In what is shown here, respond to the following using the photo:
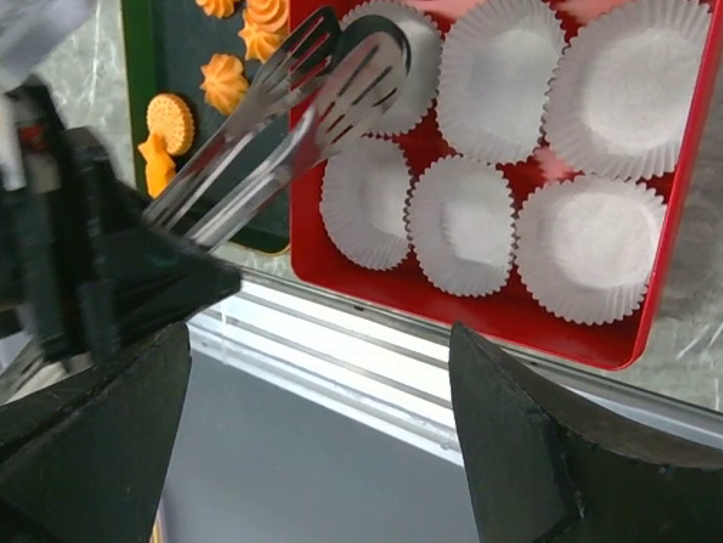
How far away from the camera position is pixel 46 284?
19.7cm

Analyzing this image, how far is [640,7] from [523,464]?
23.9cm

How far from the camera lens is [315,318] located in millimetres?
438

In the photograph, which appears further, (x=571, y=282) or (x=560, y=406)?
(x=571, y=282)

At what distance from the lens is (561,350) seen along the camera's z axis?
281mm

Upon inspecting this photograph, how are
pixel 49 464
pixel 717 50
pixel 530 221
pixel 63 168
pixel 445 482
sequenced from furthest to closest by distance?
pixel 445 482, pixel 530 221, pixel 717 50, pixel 63 168, pixel 49 464

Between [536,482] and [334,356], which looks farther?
[334,356]

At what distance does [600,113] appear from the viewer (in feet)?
0.93

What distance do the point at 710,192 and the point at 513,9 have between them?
12.9cm

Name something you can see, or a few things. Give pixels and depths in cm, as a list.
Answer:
- loose orange cookies (169, 118): 44.0 cm

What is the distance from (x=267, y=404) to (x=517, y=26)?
361 millimetres

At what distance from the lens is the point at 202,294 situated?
0.27 m

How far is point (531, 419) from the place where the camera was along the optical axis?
8.6cm

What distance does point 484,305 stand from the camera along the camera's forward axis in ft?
1.06

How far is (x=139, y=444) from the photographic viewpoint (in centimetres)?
11.0

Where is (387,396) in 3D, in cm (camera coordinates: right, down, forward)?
(1.9, 9.2, 41.9)

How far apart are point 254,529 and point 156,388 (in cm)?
50.2

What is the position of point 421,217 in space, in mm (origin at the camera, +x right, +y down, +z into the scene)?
(35, -32, 329)
